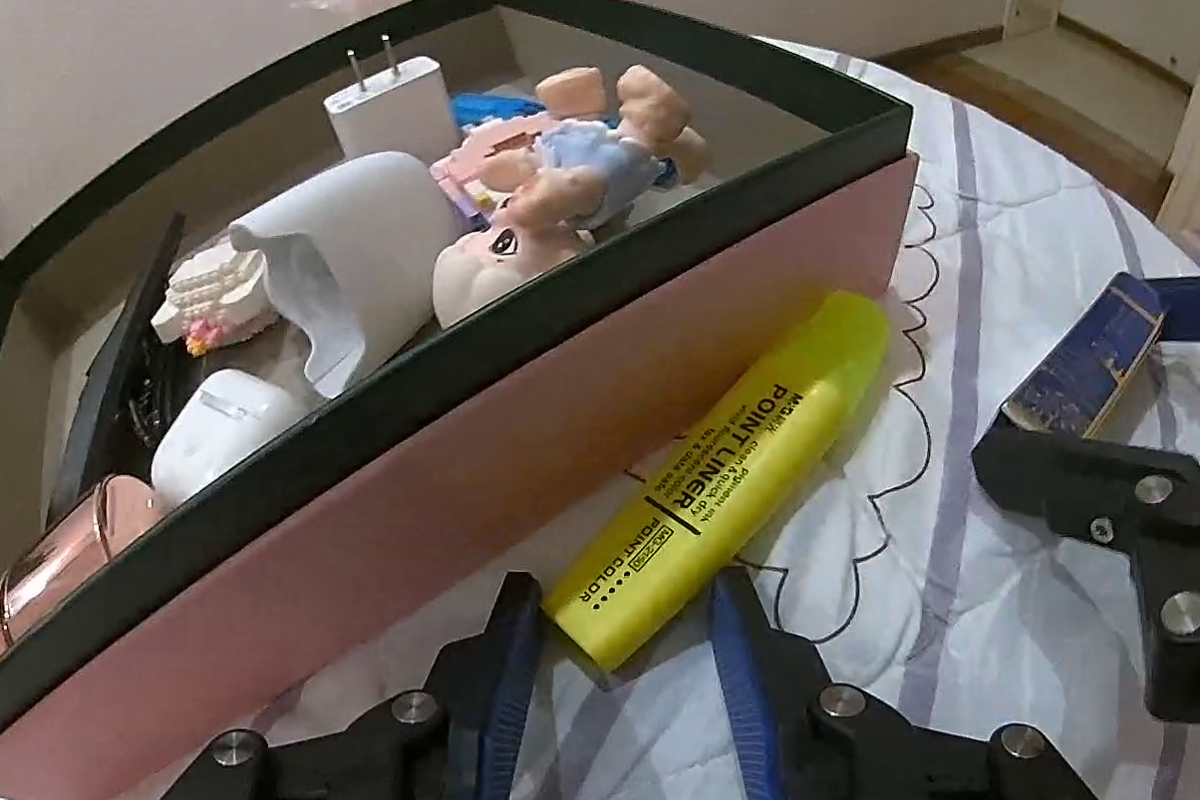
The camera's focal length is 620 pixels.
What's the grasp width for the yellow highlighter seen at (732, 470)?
2.4 centimetres
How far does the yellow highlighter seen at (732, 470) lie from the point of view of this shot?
12.0 centimetres
